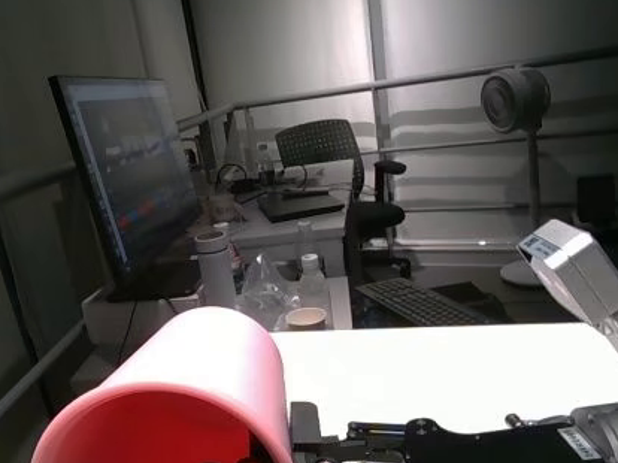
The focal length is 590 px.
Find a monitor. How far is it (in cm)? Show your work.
Location: (118, 121)
Endpoints: (105, 78), (162, 251)
Size in the image = √((162 - 105)² + (251 - 78)²) = 182 px
Actual size ≈ 36.6 cm
Depth = focal length · actual size / size in the image = 590 · 36.6 / 182 = 118.6 cm
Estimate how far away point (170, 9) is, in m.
3.076
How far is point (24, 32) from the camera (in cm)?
157.0
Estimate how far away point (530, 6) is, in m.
2.996
